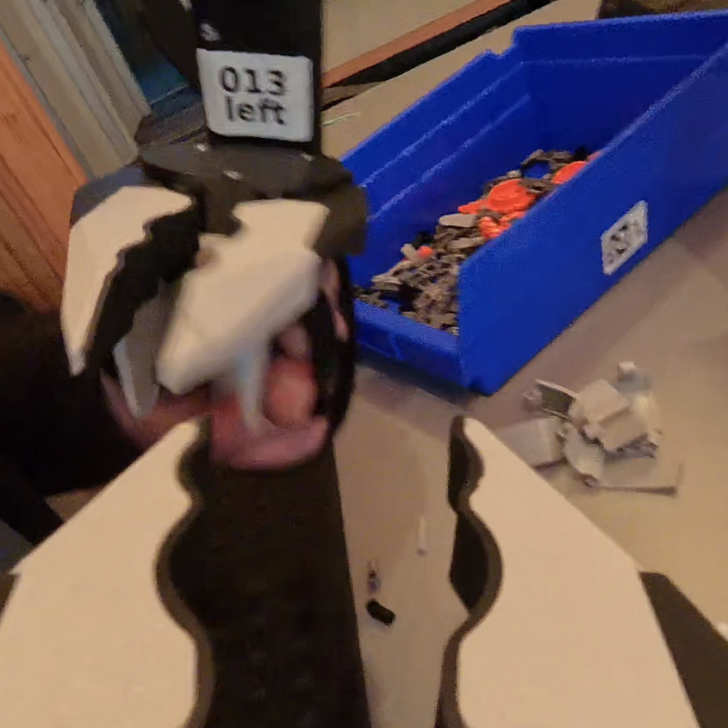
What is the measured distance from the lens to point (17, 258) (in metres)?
0.663

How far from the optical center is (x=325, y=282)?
0.680ft

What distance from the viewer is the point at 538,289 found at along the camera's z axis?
0.441 metres

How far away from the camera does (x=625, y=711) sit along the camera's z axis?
0.226ft

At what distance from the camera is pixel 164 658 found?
73mm

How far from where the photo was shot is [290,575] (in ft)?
1.195

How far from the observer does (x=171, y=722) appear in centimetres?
6.5

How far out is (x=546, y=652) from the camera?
3.01 inches

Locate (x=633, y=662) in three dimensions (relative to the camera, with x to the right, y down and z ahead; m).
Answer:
(0.031, 0.034, 0.076)

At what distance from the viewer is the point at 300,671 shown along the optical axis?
1.032 feet
